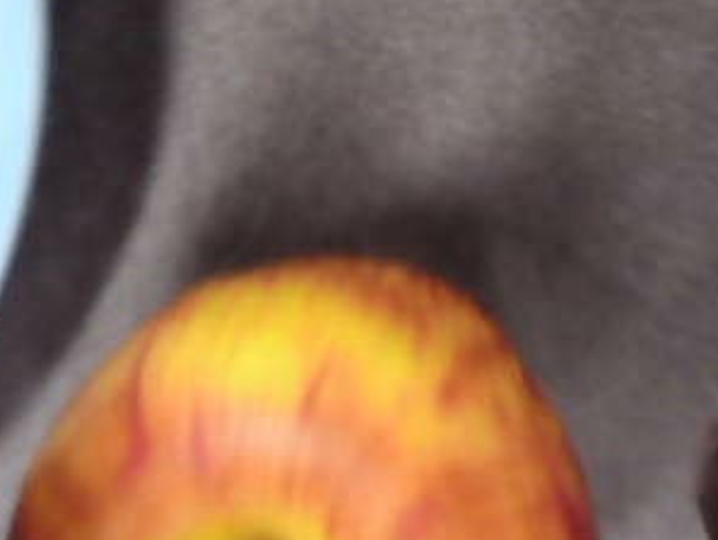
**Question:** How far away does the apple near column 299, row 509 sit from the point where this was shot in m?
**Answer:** The apple near column 299, row 509 sits about 0.111 m away.

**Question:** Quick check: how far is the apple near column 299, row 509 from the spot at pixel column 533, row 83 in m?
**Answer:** My estimate is 0.088 m.

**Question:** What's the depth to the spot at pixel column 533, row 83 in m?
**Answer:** About 0.171 m from the camera.

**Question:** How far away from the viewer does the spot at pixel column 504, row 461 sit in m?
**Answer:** Around 0.109 m.

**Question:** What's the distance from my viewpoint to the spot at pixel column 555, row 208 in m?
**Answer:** About 0.172 m.

